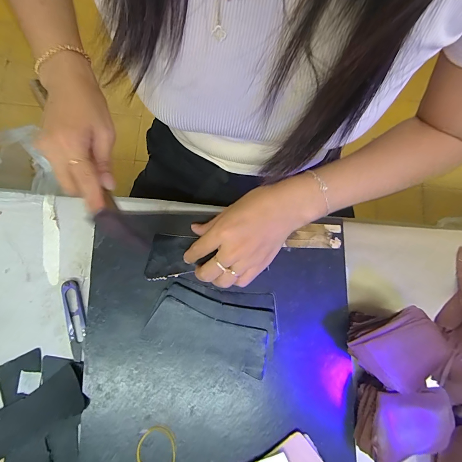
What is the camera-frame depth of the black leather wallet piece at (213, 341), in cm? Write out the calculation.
Opposite edges: (151, 316), (265, 355)
Actual size parallel to the image plane: about 13.7 cm
Size in the image = sqrt((265 - 151)^2 + (355 - 316)^2) = 120 px
Focal length: about 290 px
Distance from the camera = focal length * actual size / size in the image = 290 * 13.7 / 120 = 33.1 cm
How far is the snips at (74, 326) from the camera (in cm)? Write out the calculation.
Opposite edges: (67, 280), (82, 362)
Actual size parallel to the image plane: about 10.0 cm
Size in the image = sqrt((82 - 67)^2 + (362 - 280)^2) = 83 px
Distance from the camera = focal length * actual size / size in the image = 290 * 10.0 / 83 = 34.9 cm
